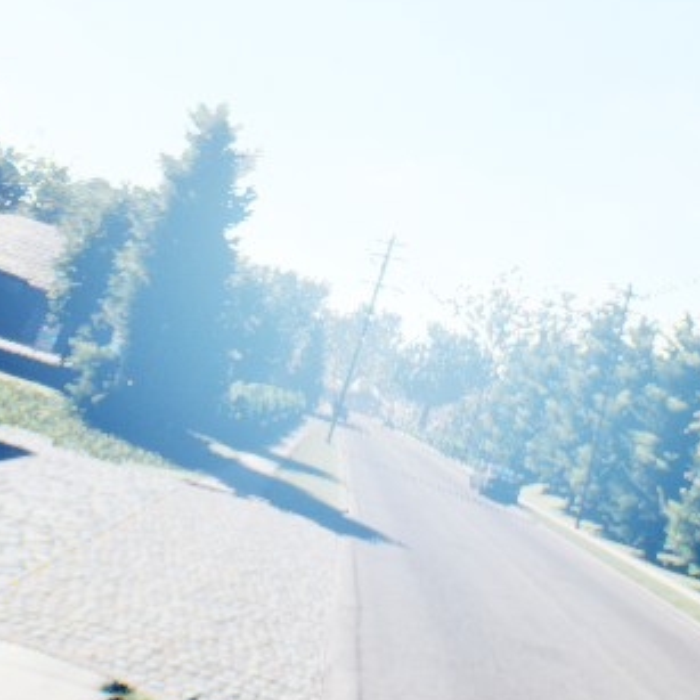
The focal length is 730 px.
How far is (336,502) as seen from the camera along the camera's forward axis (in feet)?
64.5

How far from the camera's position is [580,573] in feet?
70.7

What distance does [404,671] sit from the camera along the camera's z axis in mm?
8839

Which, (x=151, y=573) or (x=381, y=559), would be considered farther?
(x=381, y=559)

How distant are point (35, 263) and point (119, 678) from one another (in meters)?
47.2

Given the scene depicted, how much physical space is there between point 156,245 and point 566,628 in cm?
1532

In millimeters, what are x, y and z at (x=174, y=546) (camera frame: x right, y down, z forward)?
(-2326, 2534, 11035)

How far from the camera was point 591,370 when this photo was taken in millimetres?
43478

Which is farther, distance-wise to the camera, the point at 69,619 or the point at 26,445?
the point at 26,445

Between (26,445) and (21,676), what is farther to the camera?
(26,445)

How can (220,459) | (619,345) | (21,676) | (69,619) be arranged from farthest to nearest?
(619,345)
(220,459)
(69,619)
(21,676)

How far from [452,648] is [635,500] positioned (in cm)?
2493

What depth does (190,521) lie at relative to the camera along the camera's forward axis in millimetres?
12900

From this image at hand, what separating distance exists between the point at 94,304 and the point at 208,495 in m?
15.0

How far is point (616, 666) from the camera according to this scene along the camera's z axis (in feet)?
39.5

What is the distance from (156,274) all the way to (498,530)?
553 inches

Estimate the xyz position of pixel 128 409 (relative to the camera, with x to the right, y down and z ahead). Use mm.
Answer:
(-5917, 1378, 21360)

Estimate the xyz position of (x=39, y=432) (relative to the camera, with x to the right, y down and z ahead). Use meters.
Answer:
(-6.49, 1.53, 16.92)

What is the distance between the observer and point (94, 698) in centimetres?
599

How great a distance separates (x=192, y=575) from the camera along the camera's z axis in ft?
32.2

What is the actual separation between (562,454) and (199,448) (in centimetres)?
2620

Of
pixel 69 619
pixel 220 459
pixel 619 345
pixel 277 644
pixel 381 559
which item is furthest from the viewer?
pixel 619 345

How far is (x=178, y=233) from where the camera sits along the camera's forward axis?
22437 mm
